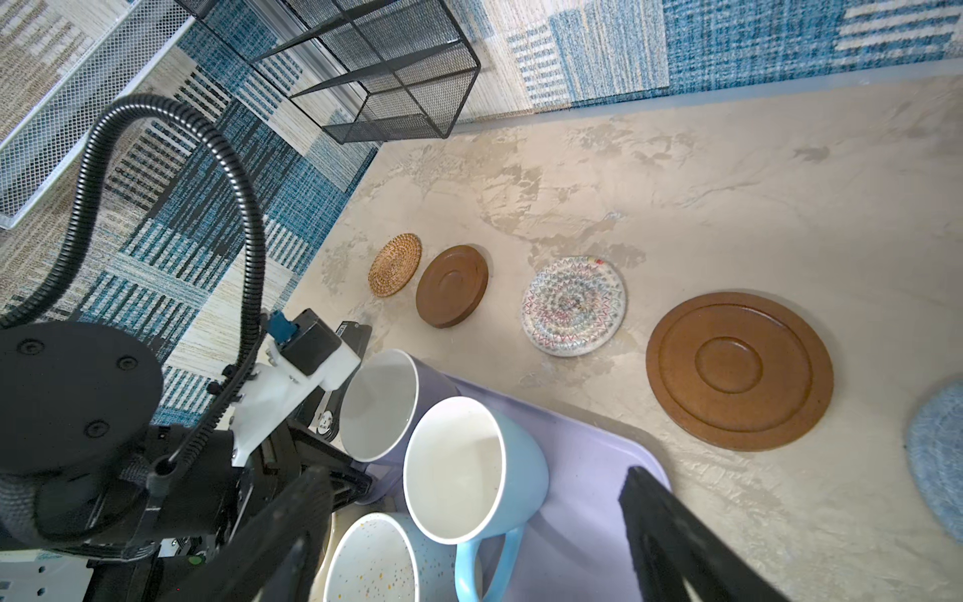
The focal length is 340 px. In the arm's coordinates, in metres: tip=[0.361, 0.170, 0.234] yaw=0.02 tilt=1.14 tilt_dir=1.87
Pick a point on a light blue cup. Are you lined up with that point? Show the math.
Light blue cup: at (456, 442)
Spot straight below the gripper: (626, 521)
Error right in the picture ~ -0.102 m
Error up in the picture ~ 0.051 m
Picture right, in the arm's axes = (cos(yaw), sin(yaw)) = (cos(0.02), sin(0.02)) = (1.000, 0.020)
Picture up, in the arm's axes = (-sin(yaw), cos(yaw)) = (-0.020, 1.000)
Move = error right * picture right + error up * picture up = -0.102 * (1.000, 0.020) + 0.051 * (-0.020, 1.000) = (-0.103, 0.049) m
Goal = tip + move = (0.361, 0.170) + (-0.103, 0.049) = (0.258, 0.219) m
Distance to move = sqrt((-0.103)**2 + 0.049**2) = 0.114 m
Lined up (within 0.02 m)? 0.114 >= 0.02, so no
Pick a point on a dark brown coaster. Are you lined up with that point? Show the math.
Dark brown coaster: at (737, 358)
Spot straight below the gripper: (626, 521)
Error right in the picture ~ 0.104 m
Error up in the picture ~ 0.093 m
Picture right, in the arm's axes = (cos(yaw), sin(yaw)) = (cos(0.02), sin(0.02)) = (1.000, 0.020)
Picture up, in the arm's axes = (-sin(yaw), cos(yaw)) = (-0.020, 1.000)
Move = error right * picture right + error up * picture up = 0.104 * (1.000, 0.020) + 0.093 * (-0.020, 1.000) = (0.102, 0.095) m
Goal = tip + move = (0.361, 0.170) + (0.102, 0.095) = (0.463, 0.265) m
Distance to move = sqrt(0.102**2 + 0.095**2) = 0.139 m
Lined up (within 0.02 m)? 0.139 >= 0.02, so no
